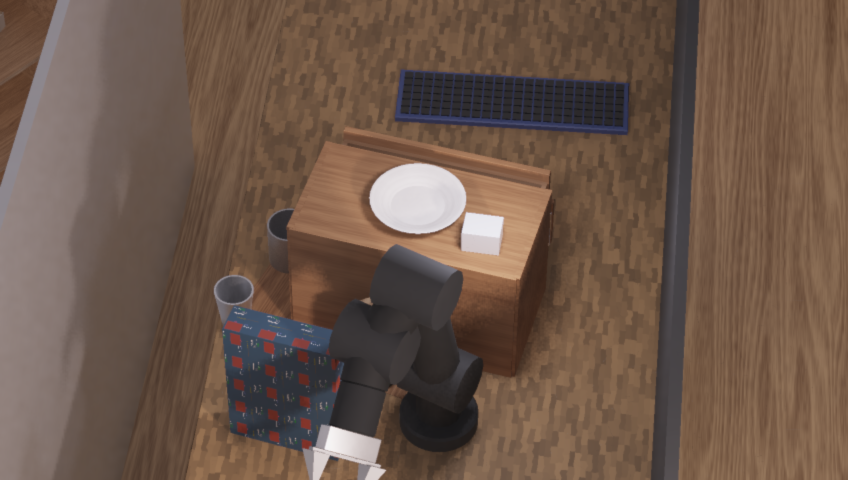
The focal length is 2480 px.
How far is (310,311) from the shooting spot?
423.9 centimetres

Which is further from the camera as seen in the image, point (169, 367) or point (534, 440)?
point (169, 367)

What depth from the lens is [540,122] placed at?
15.122 ft

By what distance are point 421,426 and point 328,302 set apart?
0.28m

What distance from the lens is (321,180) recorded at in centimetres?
417.6

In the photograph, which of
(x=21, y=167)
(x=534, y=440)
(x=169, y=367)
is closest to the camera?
(x=21, y=167)

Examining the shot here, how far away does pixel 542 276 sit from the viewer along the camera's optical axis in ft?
14.03

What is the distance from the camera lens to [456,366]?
398.8 centimetres

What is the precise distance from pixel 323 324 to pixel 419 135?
1.687 ft

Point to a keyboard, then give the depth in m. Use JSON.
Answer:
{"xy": [513, 102], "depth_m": 4.645}

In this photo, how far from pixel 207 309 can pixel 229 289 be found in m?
0.98

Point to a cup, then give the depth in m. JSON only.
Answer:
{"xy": [233, 294], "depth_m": 4.275}

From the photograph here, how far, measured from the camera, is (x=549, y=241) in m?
4.40

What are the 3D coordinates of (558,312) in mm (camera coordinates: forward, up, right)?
(4311, -126, 234)

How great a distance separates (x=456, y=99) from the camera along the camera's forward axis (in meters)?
4.64

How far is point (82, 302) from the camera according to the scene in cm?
441.0

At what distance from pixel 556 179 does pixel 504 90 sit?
23.6 centimetres

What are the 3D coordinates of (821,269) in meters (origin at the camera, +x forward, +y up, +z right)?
(5.330, -0.063, 0.855)

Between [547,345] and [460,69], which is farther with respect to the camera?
[460,69]
